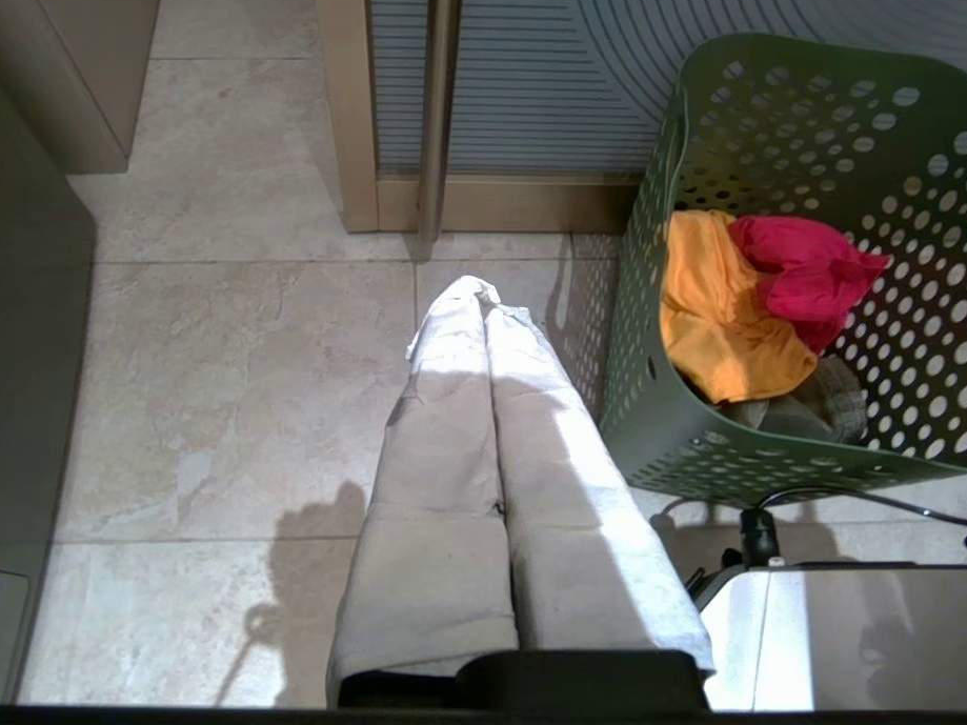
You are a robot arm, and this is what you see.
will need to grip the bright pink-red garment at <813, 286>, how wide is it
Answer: 144 millimetres
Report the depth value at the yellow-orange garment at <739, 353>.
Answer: 675 millimetres
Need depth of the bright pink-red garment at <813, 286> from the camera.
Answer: 662 millimetres
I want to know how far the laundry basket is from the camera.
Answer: 656 millimetres
